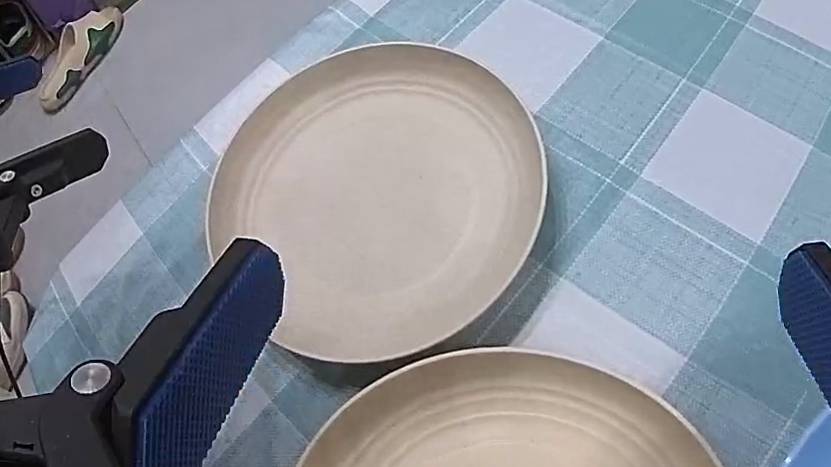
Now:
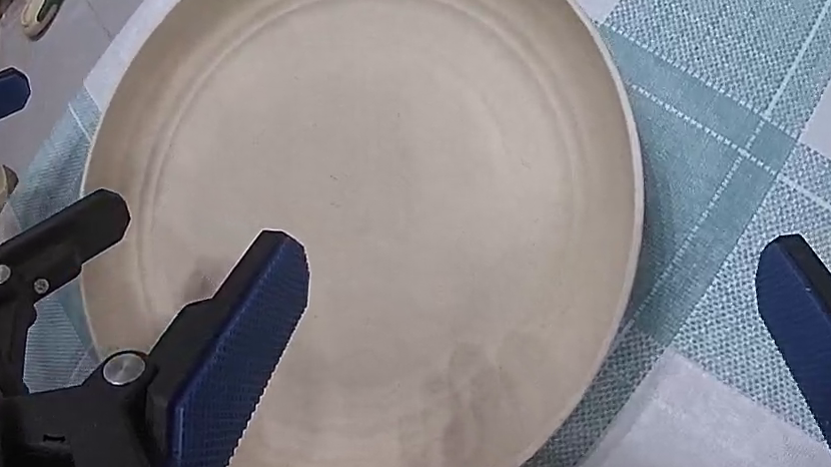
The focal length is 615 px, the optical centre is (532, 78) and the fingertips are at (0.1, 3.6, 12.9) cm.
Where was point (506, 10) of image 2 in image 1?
[482, 102]
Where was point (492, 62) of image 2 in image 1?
[473, 129]
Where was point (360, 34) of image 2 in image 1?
[396, 111]
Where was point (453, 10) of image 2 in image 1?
[449, 102]
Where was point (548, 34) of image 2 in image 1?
[505, 115]
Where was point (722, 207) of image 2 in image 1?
[594, 208]
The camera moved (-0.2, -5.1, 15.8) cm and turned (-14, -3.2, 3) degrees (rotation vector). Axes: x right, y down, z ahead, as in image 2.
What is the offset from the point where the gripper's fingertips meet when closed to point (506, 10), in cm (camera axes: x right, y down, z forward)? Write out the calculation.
Match in image 1: (482, 102)
Lens distortion: small
Corrected for the turn = (482, 102) rotated by (14, 3.2, -3) degrees = (513, -48)
Shift in y = -48 − 10 = -58 px
Pixels from centre = -48 − 78 = -126 px
Depth = (focal length × move down − pixels from centre × move ahead) ÷ shift = (615 × (-5.1) − (-126) × 15.8) ÷ (-58) = (-3136.5 − (-1990.8)) ÷ (-58) = -1145.7 ÷ (-58) = 19.8 cm
Right of the camera = (x − centre x) × depth ÷ focal length = (506 − 532) × 19.8 ÷ 615 = -0.8 cm
Down from the camera = (y − centre y) × depth ÷ focal length = (10 − 78) × 19.8 ÷ 615 = -2.2 cm
From the fingertips = (right, down, depth) − fingertips = (-0.8, -2.2, 19.8) − (0.1, 3.6, 12.9) = (-0.9, -5.8, 6.9) cm
Between the fingers? no
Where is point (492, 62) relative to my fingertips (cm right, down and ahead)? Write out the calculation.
Match in image 1: (473, 129)
Lens distortion: small
Corrected for the turn = (473, 129) rotated by (14, 3.2, -3) degrees = (506, -20)
Shift in y = -20 − 62 = -82 px
Pixels from centre = -20 − 78 = -98 px
Depth = (focal length × move down − pixels from centre × move ahead) ÷ shift = (615 × (-5.1) − (-98) × 15.8) ÷ (-82) = (-3136.5 − (-1548.4)) ÷ (-82) = -1588.1 ÷ (-82) = 19.4 cm
Right of the camera = (x − centre x) × depth ÷ focal length = (492 − 532) × 19.4 ÷ 615 = -1.3 cm
Down from the camera = (y − centre y) × depth ÷ focal length = (62 − 78) × 19.4 ÷ 615 = -0.5 cm
From the fingertips = (right, down, depth) − fingertips = (-1.3, -0.5, 19.4) − (0.1, 3.6, 12.9) = (-1.4, -4.1, 6.5) cm
Between the fingers? no
